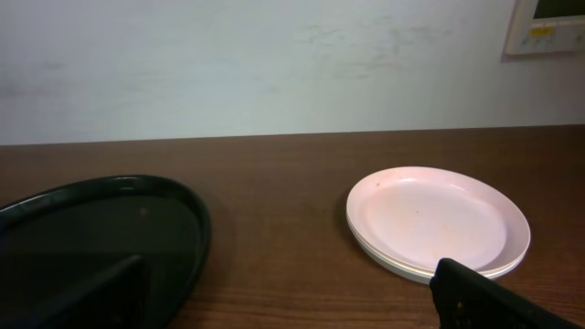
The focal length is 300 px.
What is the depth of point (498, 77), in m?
0.541
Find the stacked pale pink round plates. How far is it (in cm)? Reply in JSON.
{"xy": [439, 219], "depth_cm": 35.1}
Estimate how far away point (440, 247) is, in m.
0.317
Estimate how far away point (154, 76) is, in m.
0.597
